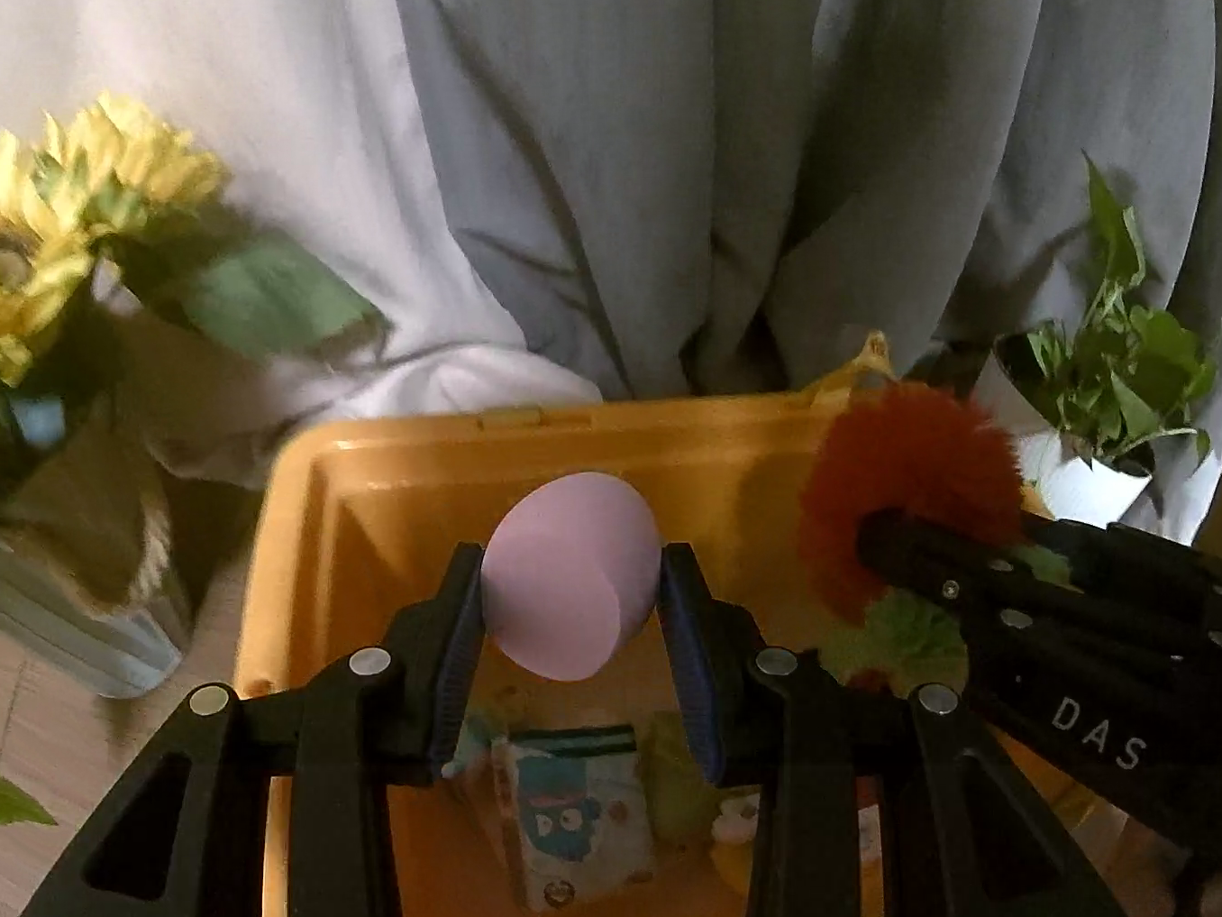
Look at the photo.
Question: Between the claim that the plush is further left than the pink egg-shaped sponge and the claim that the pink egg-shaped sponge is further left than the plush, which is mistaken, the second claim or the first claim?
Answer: the first claim

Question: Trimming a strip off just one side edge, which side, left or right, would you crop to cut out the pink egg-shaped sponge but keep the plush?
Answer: left

